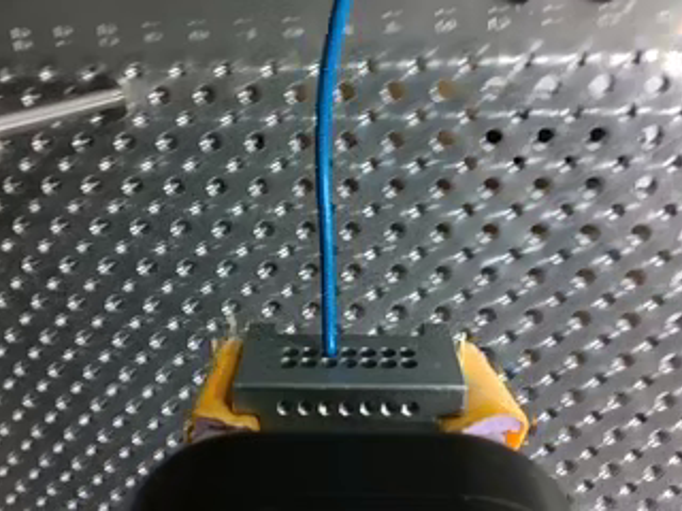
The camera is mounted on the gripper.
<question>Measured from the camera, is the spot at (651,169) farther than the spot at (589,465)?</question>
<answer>No</answer>
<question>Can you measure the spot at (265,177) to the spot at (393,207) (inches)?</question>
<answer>That's roughly 2.3 inches.</answer>
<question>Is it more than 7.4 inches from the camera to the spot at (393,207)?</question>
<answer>Yes</answer>
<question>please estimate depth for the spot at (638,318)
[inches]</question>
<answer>It's 11.0 inches away.</answer>
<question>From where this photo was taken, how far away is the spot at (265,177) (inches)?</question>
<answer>Approximately 11.2 inches.</answer>
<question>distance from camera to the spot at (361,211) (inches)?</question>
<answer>Maybe 11.1 inches.</answer>
